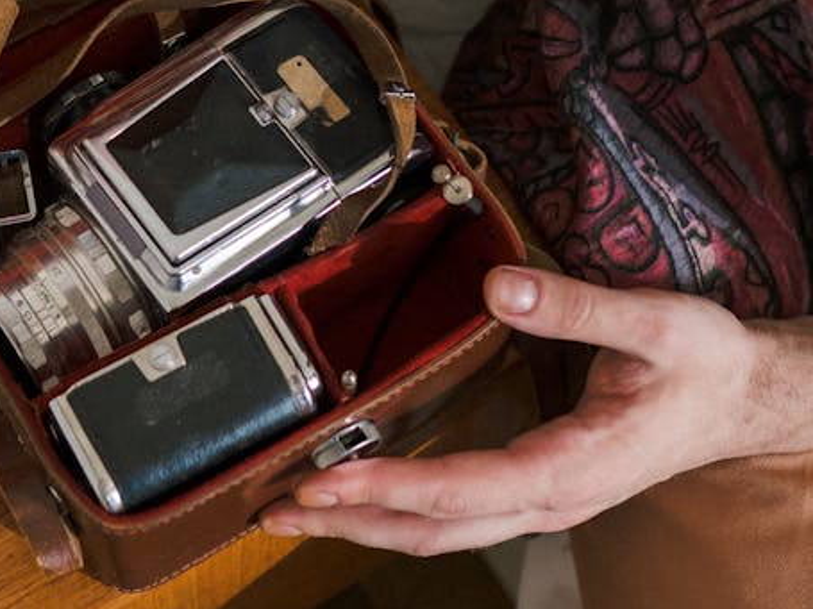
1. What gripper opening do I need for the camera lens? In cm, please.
~5.2 centimetres.
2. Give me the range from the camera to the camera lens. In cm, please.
~75.9 centimetres.
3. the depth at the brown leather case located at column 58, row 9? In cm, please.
~84.1 centimetres.
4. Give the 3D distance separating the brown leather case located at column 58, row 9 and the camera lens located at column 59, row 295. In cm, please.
~12.9 centimetres.
